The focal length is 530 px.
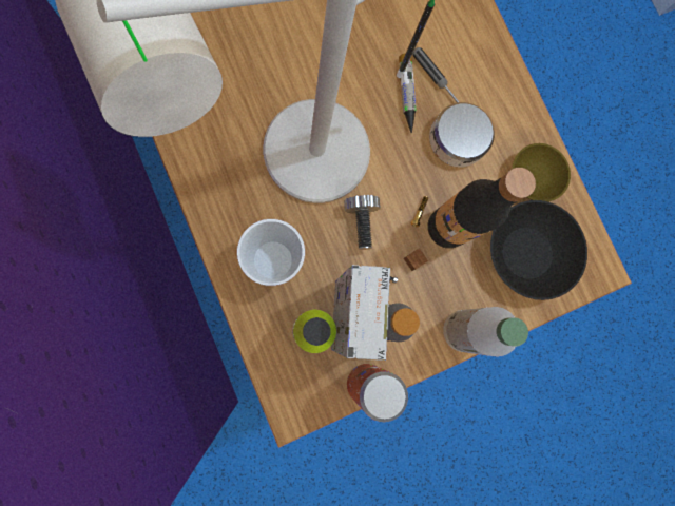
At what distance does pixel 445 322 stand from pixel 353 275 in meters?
0.242

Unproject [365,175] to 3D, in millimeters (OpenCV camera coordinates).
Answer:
(39, -108, 736)

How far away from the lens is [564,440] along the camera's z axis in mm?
1664

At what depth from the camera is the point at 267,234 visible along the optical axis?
674 mm

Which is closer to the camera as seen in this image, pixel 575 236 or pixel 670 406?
pixel 575 236

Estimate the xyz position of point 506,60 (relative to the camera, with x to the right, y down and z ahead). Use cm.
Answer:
(25.1, -28.5, 78.1)

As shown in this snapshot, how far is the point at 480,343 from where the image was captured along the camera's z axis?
0.595 metres

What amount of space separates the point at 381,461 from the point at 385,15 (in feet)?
4.226

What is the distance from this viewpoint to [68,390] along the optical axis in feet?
1.690

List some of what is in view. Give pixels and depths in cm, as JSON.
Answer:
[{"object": "bottle", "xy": [484, 331], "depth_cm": 58.7}, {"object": "cup", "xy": [271, 252], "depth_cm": 70.4}, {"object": "bolt", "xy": [363, 216], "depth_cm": 69.5}]

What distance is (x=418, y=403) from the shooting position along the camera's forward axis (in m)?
1.637

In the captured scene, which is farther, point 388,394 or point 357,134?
point 357,134

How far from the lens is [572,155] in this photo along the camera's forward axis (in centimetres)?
180.3

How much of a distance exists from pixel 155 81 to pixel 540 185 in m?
0.570

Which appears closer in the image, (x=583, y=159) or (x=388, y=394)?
(x=388, y=394)

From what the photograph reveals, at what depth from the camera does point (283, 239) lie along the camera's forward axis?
0.688m

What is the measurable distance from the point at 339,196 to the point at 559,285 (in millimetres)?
323

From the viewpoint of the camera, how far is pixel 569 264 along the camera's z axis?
0.725 metres
